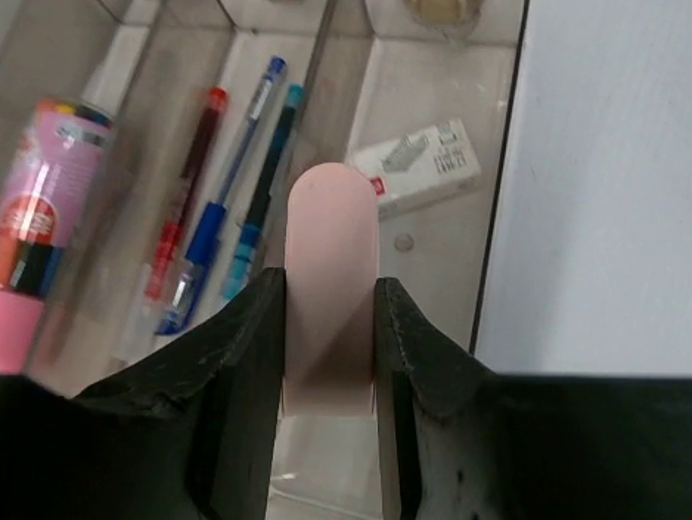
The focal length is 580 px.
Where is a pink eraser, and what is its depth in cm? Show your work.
Position in the image: (331, 256)
Opposite edges: (330, 412), (332, 163)
Apparent size = √((332 - 330)² + (412 - 163)²) = 249 px
Actual size ≈ 5.9 cm
Depth = focal length · actual size / apparent size = 580 · 5.9 / 249 = 13.7 cm
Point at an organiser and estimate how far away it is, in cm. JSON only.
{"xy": [508, 86], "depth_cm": 27.4}
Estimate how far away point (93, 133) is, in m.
0.27
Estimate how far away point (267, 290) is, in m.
0.13
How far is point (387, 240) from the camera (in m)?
0.26
